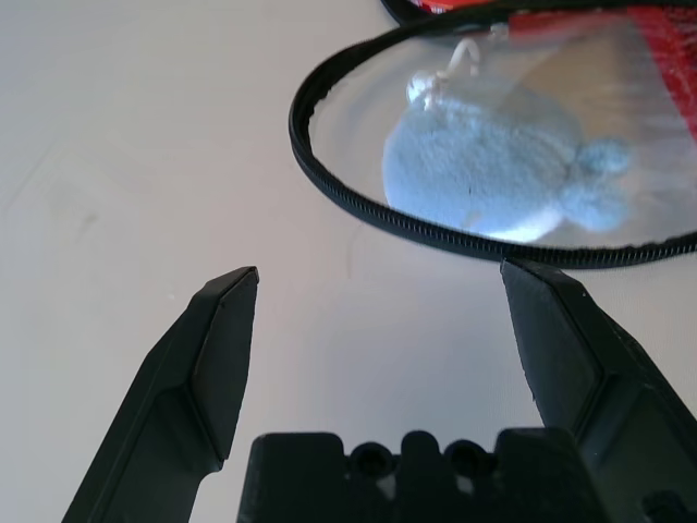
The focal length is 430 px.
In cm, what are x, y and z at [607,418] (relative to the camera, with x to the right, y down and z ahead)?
(4.4, 2.7, 7.3)

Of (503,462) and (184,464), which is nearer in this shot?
(503,462)

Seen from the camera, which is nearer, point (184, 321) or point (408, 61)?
point (184, 321)

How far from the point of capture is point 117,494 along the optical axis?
6.0 cm

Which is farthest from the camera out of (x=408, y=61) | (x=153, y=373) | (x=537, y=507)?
(x=408, y=61)

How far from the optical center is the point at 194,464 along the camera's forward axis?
85 millimetres

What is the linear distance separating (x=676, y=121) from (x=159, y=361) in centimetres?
23.3

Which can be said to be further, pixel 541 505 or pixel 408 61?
pixel 408 61

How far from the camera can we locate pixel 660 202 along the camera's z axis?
0.611 feet

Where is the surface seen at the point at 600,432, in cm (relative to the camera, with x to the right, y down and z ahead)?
(4.4, 3.0, 7.5)

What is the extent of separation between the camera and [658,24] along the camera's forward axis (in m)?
0.207

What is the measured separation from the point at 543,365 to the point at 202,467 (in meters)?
0.075

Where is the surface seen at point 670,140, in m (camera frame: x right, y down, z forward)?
(0.146, -0.056, 0.194)

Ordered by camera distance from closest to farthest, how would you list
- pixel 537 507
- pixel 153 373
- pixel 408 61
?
pixel 537 507, pixel 153 373, pixel 408 61

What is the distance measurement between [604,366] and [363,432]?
0.482 feet

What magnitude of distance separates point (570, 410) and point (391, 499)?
4.5 centimetres

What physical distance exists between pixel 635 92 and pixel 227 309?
218 millimetres

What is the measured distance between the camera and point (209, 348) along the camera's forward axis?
86 mm

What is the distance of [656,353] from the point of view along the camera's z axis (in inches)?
6.70

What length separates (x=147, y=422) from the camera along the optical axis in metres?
0.069

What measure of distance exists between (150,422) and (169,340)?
1.9cm

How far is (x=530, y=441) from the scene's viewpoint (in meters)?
0.062

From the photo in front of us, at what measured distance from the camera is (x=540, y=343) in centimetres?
9.4
